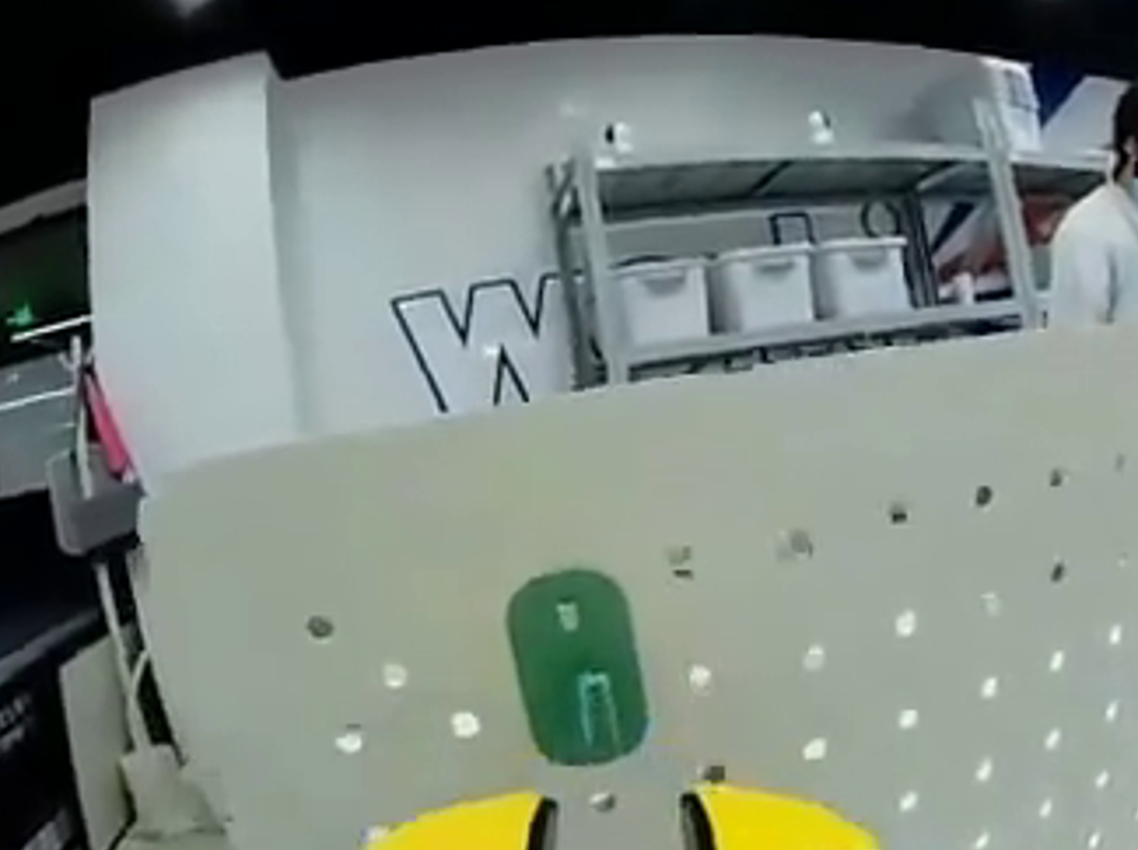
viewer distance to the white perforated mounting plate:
16.9 cm
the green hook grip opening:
2.6 cm
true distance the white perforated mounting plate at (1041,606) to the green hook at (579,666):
12.3 cm
